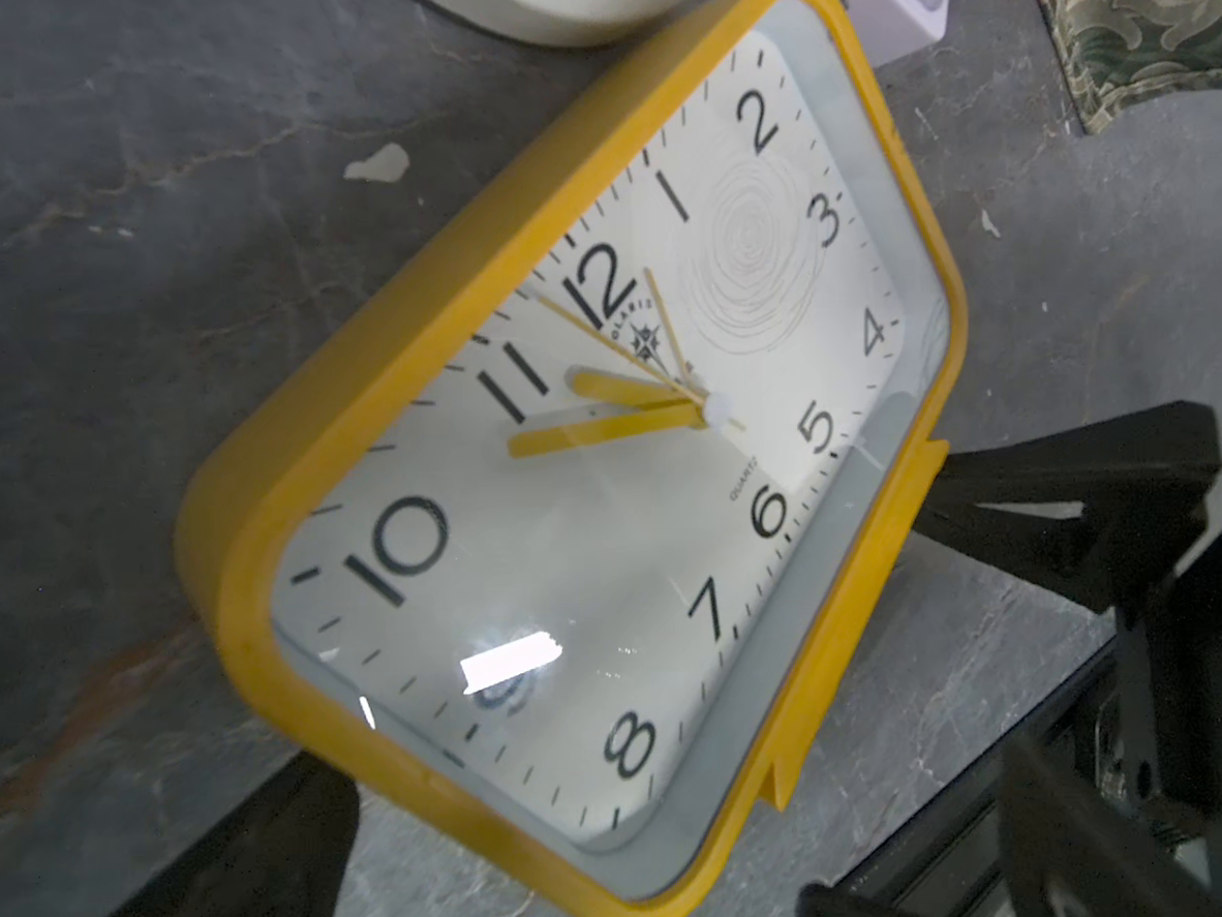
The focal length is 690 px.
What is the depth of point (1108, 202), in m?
0.340
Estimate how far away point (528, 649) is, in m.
0.110
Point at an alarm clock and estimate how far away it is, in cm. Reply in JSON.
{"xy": [535, 544], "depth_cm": 11.1}
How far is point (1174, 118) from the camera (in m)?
0.401
